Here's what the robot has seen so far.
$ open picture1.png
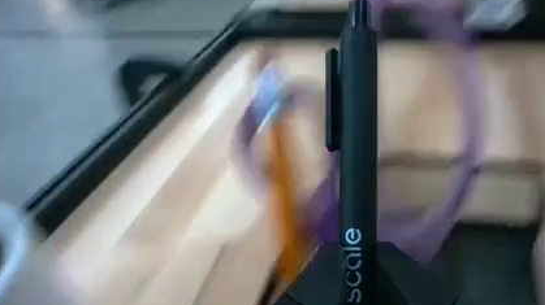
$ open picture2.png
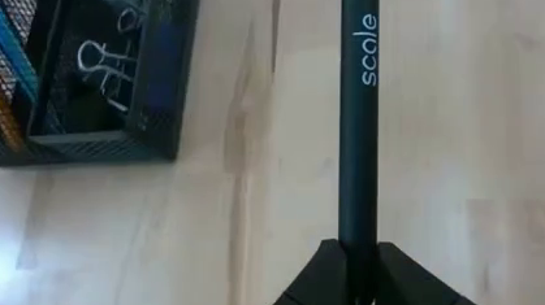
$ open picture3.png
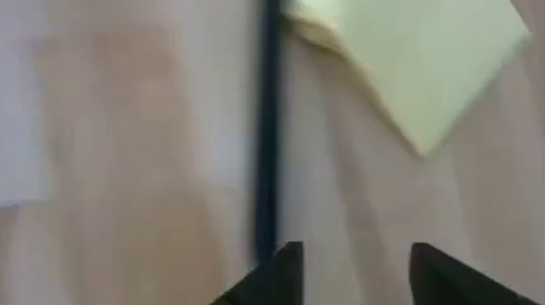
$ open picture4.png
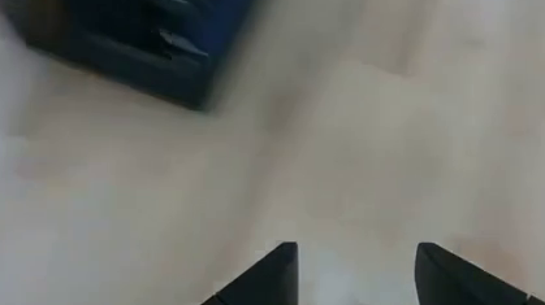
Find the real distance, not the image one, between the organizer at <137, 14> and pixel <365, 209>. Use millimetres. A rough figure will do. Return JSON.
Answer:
{"value_mm": 159}
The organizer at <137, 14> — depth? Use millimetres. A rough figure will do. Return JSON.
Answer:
{"value_mm": 233}
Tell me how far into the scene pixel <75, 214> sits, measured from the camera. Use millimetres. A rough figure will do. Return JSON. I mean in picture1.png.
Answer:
{"value_mm": 376}
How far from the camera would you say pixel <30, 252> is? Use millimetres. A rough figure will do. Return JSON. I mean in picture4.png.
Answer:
{"value_mm": 209}
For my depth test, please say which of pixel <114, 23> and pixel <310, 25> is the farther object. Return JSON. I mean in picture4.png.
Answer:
{"value": "pixel <310, 25>"}
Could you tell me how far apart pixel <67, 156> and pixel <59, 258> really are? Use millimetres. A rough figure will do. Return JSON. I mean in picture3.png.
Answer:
{"value_mm": 33}
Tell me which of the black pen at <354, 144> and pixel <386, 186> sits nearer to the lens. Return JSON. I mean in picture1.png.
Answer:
{"value": "black pen at <354, 144>"}
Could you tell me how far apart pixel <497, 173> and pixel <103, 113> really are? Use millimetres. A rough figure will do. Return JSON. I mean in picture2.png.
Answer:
{"value_mm": 200}
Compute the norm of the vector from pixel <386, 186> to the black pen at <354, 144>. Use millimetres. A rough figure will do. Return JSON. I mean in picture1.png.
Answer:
{"value_mm": 259}
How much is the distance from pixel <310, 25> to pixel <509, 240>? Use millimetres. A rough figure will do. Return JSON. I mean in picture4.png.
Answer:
{"value_mm": 184}
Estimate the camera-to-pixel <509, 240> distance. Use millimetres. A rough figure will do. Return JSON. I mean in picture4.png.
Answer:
{"value_mm": 228}
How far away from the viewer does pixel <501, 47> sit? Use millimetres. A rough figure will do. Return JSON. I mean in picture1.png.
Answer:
{"value_mm": 488}
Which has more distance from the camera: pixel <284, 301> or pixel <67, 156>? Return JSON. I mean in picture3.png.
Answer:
{"value": "pixel <67, 156>"}
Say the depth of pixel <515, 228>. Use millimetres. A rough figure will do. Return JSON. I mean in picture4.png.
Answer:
{"value_mm": 231}
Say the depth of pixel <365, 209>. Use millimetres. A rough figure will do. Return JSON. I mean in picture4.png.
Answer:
{"value_mm": 230}
